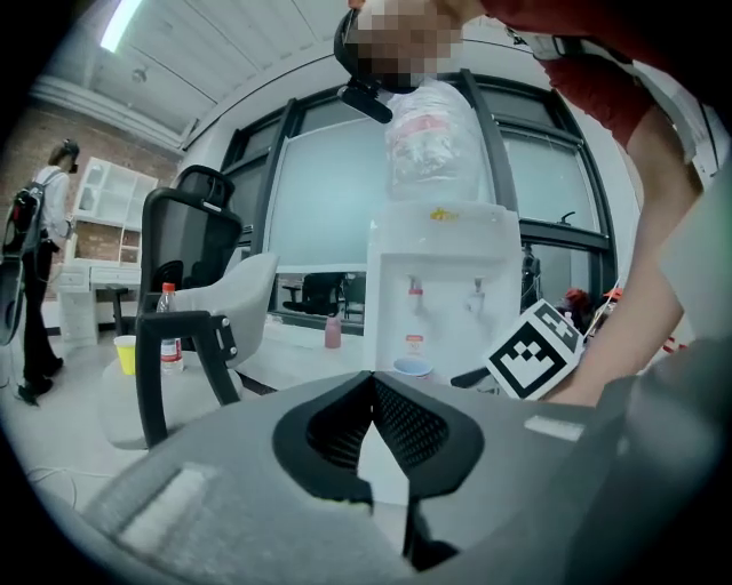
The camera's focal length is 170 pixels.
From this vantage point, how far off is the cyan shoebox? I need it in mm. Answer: no cyan shoebox visible
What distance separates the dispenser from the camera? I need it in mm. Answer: 318
